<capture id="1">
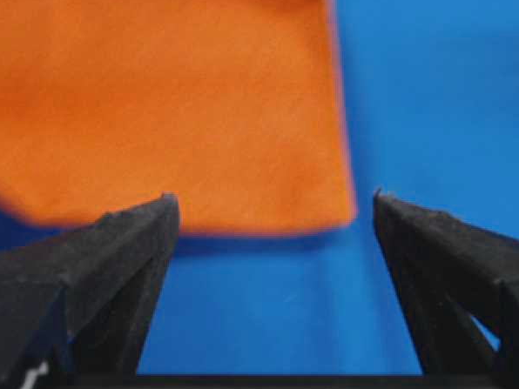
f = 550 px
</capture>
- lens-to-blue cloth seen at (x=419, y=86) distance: 29.5 cm
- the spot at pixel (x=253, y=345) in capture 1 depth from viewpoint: 26.6 cm
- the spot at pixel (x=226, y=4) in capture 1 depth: 29.7 cm
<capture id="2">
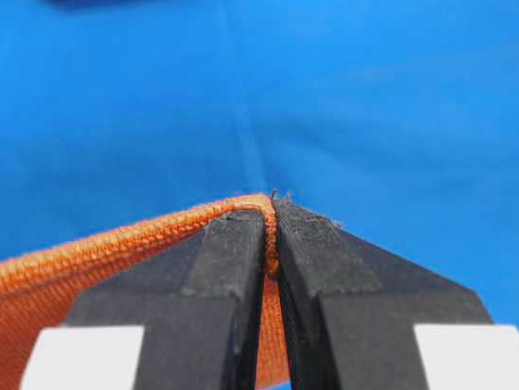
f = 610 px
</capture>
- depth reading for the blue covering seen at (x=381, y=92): 36.7 cm
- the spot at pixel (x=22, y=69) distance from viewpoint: 40.1 cm
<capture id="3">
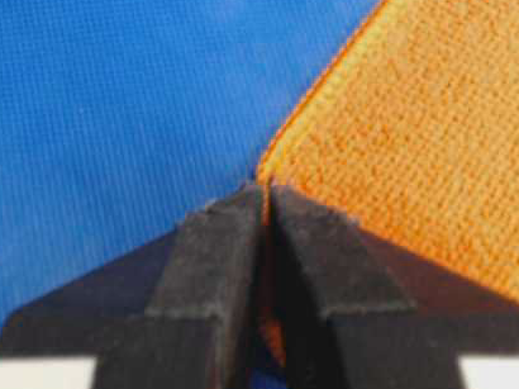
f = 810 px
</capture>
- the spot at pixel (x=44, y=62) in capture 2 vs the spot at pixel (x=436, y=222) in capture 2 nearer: the spot at pixel (x=436, y=222) in capture 2
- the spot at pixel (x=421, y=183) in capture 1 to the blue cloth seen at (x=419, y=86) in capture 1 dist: 5.3 cm
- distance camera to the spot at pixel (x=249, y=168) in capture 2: 35.1 cm
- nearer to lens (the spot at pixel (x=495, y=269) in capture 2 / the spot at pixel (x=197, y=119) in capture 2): the spot at pixel (x=495, y=269) in capture 2
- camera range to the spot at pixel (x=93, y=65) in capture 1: 28.7 cm
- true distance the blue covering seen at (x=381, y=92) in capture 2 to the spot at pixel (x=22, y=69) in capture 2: 23.7 cm
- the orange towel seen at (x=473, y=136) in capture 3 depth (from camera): 16.3 cm
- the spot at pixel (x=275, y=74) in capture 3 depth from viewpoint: 15.3 cm
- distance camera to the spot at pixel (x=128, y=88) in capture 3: 15.1 cm
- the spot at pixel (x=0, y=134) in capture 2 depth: 38.0 cm
